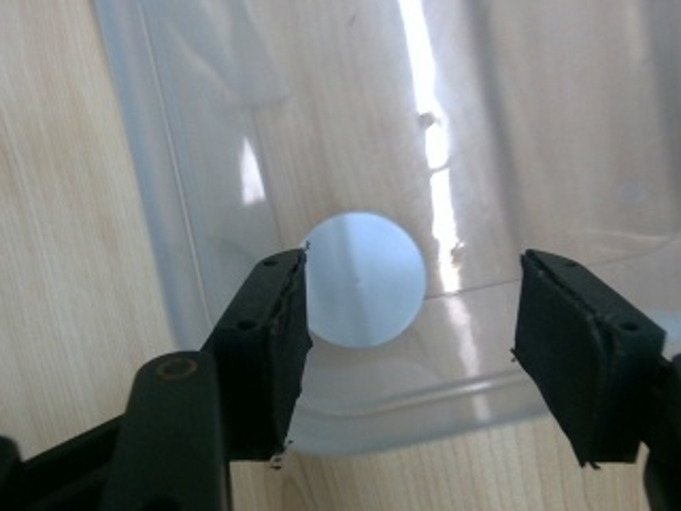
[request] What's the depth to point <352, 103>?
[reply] 18.7 centimeters.
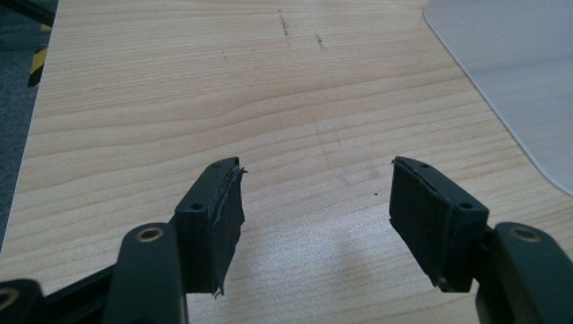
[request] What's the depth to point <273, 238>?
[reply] 12.7 centimeters.
